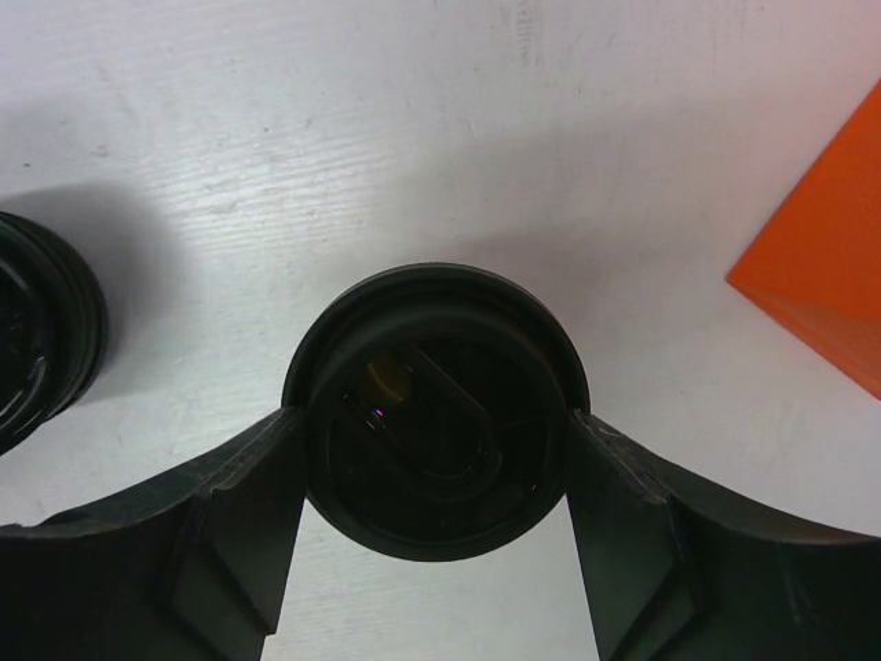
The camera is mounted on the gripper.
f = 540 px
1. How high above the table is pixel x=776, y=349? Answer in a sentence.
Relative to the table, the height of pixel x=776, y=349 is 0 millimeters.
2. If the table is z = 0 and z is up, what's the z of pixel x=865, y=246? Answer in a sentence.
Pixel x=865, y=246 is 60 millimeters above the table.
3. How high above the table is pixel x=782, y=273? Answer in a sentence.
Measured up from the table, pixel x=782, y=273 is at 31 millimeters.
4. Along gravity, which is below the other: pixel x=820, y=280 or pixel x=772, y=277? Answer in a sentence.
The one that's lower is pixel x=772, y=277.
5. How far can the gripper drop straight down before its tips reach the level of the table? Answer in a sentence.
The fingertips are 100 millimeters off the table.
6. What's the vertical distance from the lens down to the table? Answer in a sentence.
The lens's height over the table is 240 millimeters.
